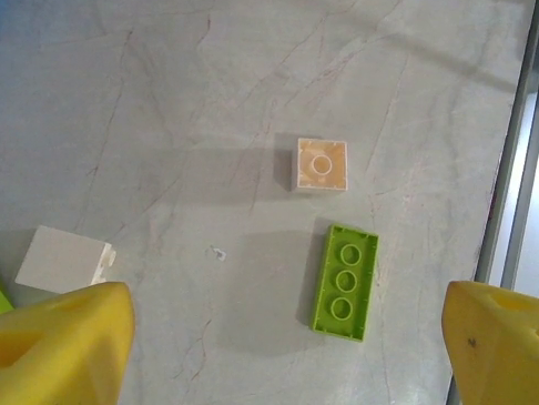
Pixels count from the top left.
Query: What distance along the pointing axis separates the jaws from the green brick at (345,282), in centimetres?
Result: 13.3cm
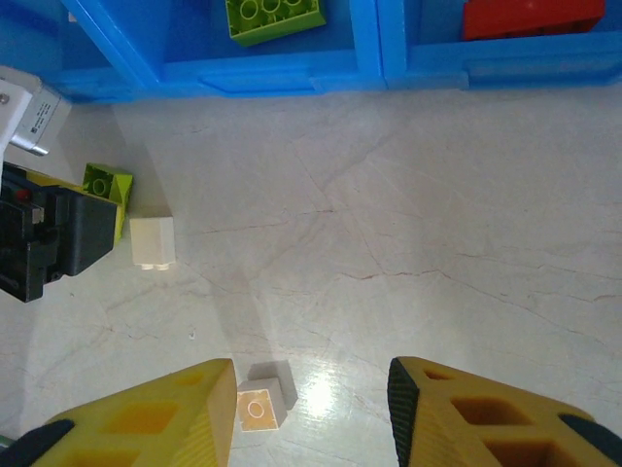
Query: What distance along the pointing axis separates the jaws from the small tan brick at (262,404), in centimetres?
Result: 12.9cm
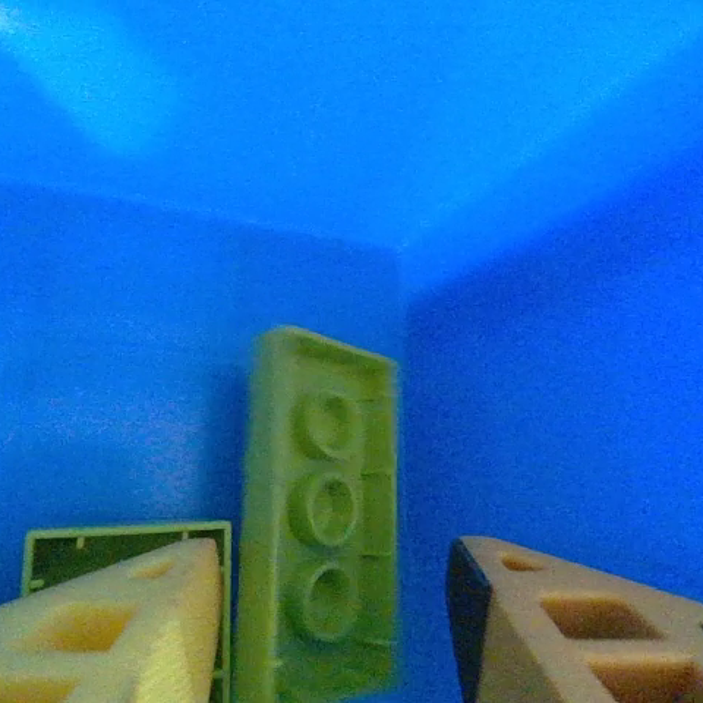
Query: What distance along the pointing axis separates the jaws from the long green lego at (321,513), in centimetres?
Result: 1.1cm
